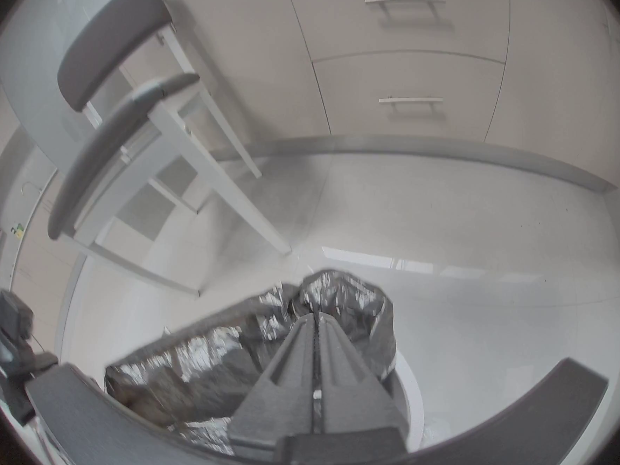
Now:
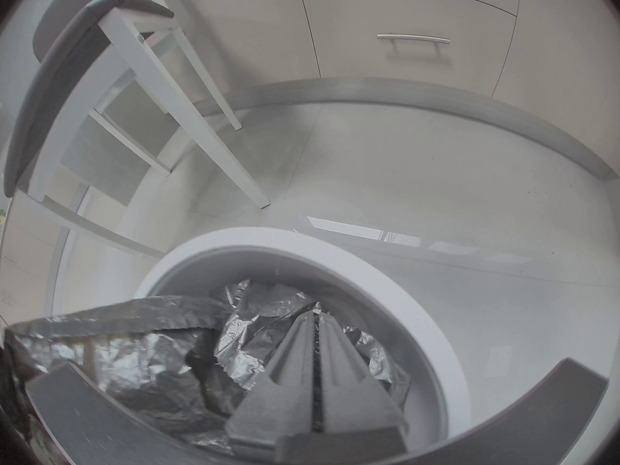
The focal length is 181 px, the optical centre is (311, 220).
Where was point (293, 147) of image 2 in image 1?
[309, 198]
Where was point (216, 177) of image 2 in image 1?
[241, 223]
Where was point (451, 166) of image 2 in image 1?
[448, 211]
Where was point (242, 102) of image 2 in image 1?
[260, 150]
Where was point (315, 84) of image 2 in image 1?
[326, 137]
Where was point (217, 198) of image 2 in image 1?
[244, 243]
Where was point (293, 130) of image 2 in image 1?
[308, 181]
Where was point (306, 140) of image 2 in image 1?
[320, 192]
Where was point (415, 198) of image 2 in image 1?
[415, 243]
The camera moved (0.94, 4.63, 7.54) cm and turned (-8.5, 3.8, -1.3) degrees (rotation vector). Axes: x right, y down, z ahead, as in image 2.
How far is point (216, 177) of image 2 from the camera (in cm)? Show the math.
Same point in image 1: (241, 223)
Lens distortion: too large to triangulate
Depth by eye ≈ 49.7 cm
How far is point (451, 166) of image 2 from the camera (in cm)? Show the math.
Same point in image 1: (448, 211)
Lens distortion: too large to triangulate
Depth by eye ≈ 34.4 cm
